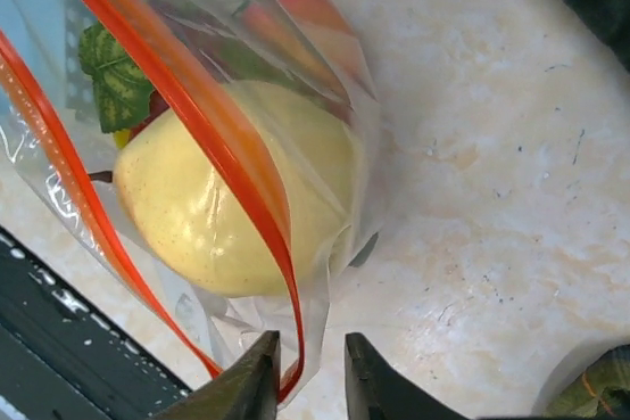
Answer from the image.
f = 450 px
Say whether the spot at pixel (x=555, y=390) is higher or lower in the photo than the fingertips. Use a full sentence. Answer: The spot at pixel (x=555, y=390) is lower in the photo.
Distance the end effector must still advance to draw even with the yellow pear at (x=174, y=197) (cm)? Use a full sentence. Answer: Only counting the approach direction, the yellow pear at (x=174, y=197) is forward of the fingertip plane by 2.2cm.
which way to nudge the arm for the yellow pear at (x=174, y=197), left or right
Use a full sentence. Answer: To bring the tool in line with the yellow pear at (x=174, y=197), nudge it left.
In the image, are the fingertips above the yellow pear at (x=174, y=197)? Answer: No.
